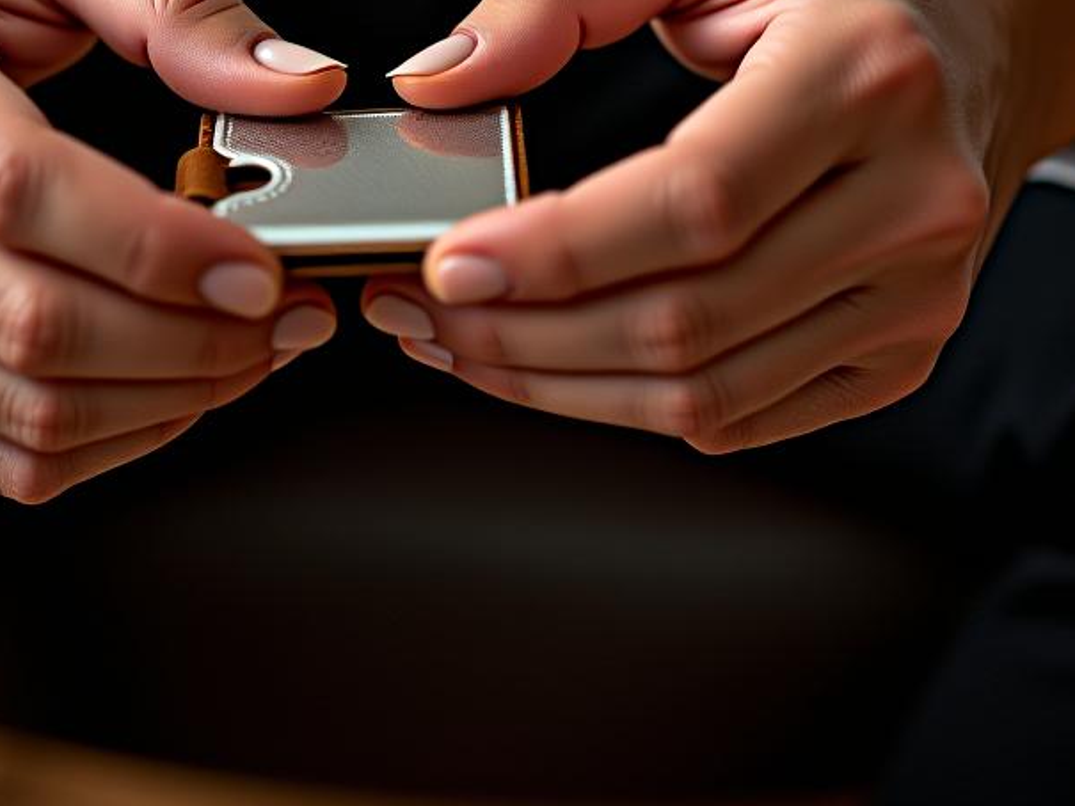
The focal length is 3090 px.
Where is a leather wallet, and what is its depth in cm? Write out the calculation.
Location: (358, 178)
Endpoints: (176, 187), (525, 167)
Apparent size = √((525 - 176)² + (187 - 167)²) = 350 px
Physical size ≈ 7.0 cm
Distance = focal length · physical size / apparent size = 3090 · 7.0 / 350 = 61.8 cm
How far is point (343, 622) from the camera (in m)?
0.86
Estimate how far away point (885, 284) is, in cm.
63.3
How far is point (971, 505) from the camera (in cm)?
78.4
